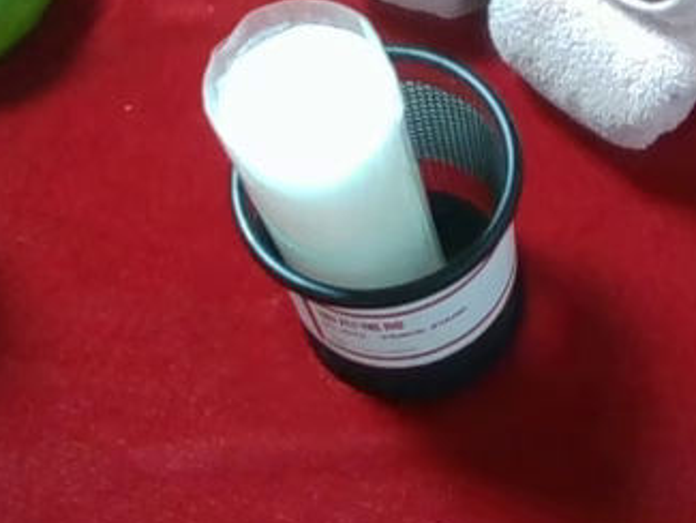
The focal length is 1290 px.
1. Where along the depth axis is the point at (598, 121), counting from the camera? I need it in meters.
0.450 m
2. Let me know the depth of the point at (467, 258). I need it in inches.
14.5 in
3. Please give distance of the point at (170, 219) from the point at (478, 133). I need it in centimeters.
14.0 cm
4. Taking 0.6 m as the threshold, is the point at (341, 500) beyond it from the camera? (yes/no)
no
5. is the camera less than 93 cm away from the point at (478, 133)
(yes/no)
yes
